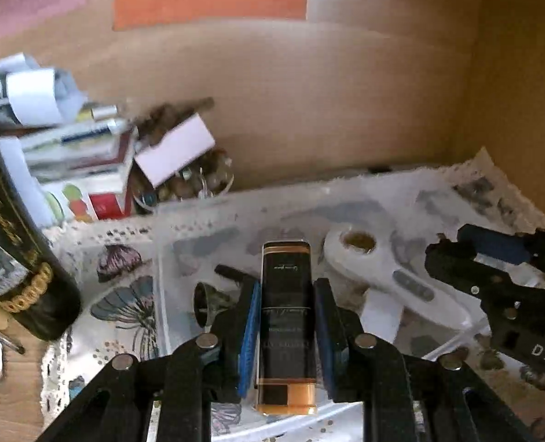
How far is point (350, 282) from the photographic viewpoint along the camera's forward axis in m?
0.23

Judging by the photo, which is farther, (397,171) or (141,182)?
(397,171)

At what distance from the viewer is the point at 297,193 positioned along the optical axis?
1.015ft

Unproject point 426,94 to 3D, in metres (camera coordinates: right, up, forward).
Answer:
(0.236, 0.196, 0.357)

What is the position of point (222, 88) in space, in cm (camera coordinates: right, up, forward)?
(-5.6, 14.5, 28.2)

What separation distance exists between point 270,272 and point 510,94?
1.462 feet

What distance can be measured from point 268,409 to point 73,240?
21.1 cm

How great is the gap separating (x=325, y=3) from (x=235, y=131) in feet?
0.62

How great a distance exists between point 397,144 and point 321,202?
196 mm

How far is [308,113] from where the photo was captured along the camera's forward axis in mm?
333

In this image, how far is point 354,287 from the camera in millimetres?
230

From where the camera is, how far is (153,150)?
229mm

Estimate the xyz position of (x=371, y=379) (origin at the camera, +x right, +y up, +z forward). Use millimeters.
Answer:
(26, -43, 64)

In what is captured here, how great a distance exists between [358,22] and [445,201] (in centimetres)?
26.1

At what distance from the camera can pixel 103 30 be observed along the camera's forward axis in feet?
0.64

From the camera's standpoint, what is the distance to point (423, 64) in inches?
12.64

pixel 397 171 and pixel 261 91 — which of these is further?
pixel 397 171

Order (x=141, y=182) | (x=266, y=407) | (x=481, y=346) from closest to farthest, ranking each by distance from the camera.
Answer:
1. (x=266, y=407)
2. (x=481, y=346)
3. (x=141, y=182)

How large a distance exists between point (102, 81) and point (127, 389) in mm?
292

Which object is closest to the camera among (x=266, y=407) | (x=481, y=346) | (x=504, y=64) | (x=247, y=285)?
(x=266, y=407)

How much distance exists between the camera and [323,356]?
8.0 centimetres

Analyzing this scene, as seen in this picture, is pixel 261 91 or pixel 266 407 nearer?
pixel 266 407

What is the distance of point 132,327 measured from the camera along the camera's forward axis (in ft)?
0.60
